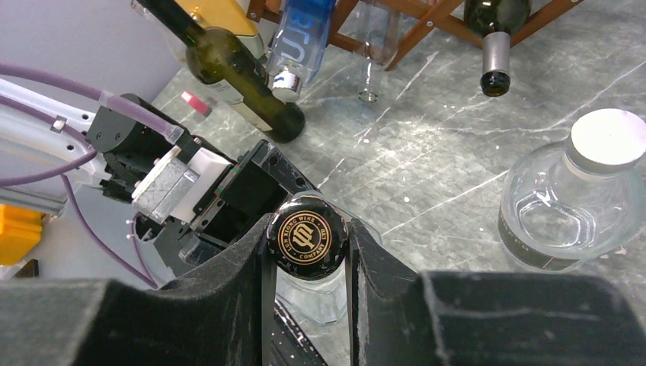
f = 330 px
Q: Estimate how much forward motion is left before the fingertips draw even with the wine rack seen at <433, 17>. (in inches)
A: Roughly 13.4 in.
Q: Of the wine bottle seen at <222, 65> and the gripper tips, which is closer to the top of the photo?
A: The wine bottle seen at <222, 65> is nearer the top of the photo than the gripper tips.
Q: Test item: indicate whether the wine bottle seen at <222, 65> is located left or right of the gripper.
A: I'd say left.
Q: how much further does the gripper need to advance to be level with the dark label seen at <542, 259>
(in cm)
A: Something like 5.1 cm.
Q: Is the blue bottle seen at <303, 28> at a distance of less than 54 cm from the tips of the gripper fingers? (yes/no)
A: yes
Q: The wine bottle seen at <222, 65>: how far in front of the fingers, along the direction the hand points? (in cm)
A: About 28.6 cm.
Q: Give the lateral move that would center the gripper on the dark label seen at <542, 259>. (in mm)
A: 191 mm to the right or so.
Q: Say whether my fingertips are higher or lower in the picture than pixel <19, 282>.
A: In the picture, the fingertips appear higher than pixel <19, 282>.
